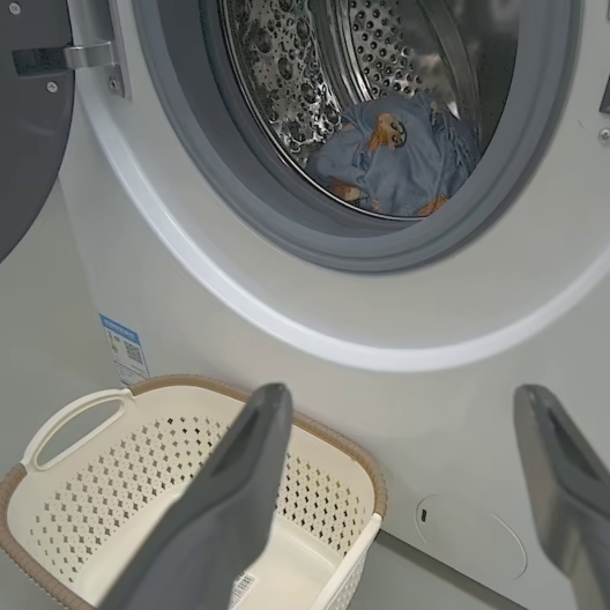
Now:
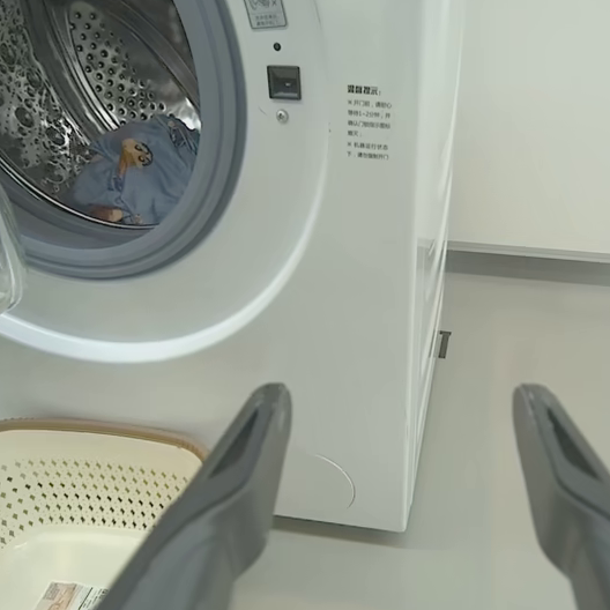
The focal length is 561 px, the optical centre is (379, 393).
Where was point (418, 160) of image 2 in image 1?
out of view
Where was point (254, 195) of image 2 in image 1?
[533, 220]
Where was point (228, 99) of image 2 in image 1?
[544, 100]
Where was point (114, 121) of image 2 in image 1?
[367, 88]
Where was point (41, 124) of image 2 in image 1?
[298, 78]
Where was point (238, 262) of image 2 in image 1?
[485, 290]
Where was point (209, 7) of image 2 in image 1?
out of view
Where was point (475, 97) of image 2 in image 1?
out of view
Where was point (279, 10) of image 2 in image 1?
out of view
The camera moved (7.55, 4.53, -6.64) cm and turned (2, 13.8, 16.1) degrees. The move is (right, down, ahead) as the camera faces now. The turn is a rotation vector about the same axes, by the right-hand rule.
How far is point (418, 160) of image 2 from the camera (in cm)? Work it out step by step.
In image 1: out of view, so can't triangulate
Estimated depth ≈ 38.3 cm
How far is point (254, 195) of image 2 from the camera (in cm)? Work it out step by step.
In image 1: (533, 220)
Lens distortion: small
With the camera's turn undone = (533, 220) rotated by (-2, -13.8, -16.1) degrees = (346, 229)
Parallax in x = 346 − 254 = 92 px
Pixels from centre = 346 − 379 = -33 px
Depth = (focal length × move right − pixels from centre × move ahead) ÷ parallax = (561 × 7.55 − (-33) × (-6.64)) ÷ 92 = (4235.55 − 219.12) ÷ 92 = 4016.43 ÷ 92 = 43.7 cm
